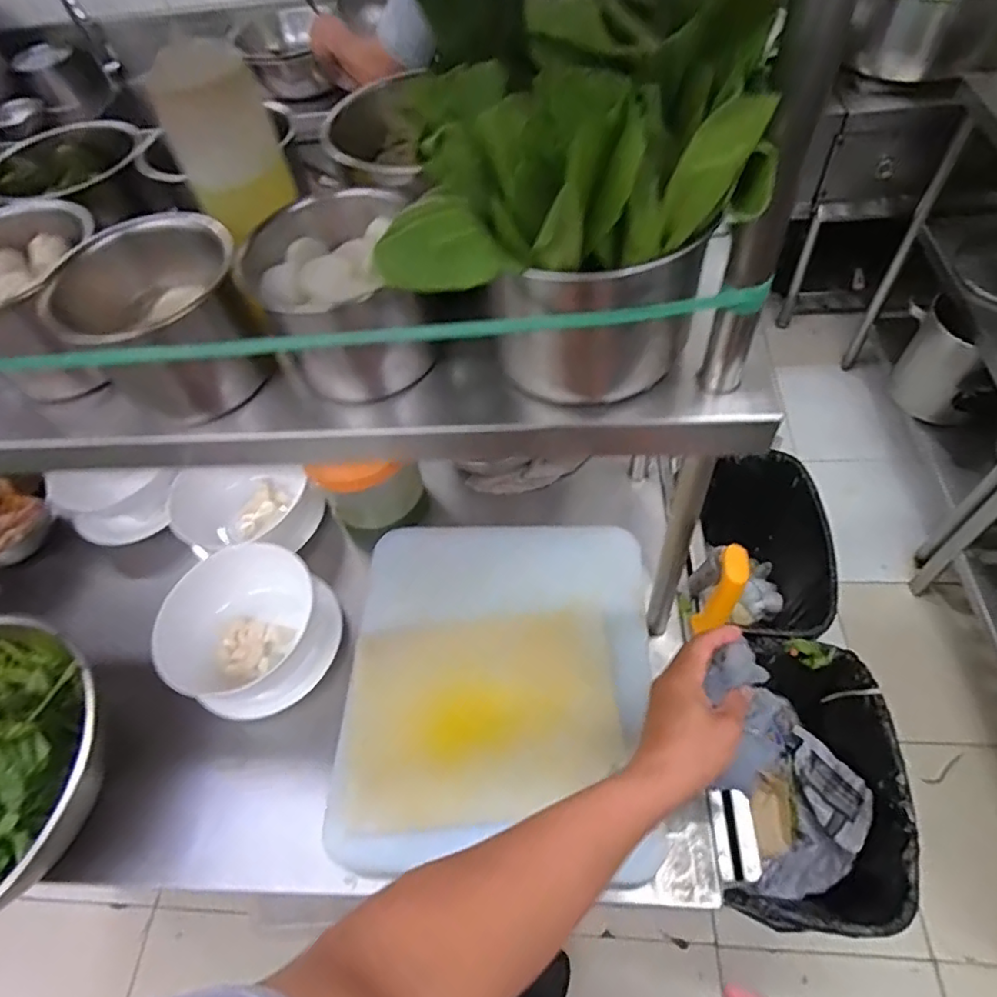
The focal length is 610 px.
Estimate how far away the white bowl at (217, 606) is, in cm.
75.1
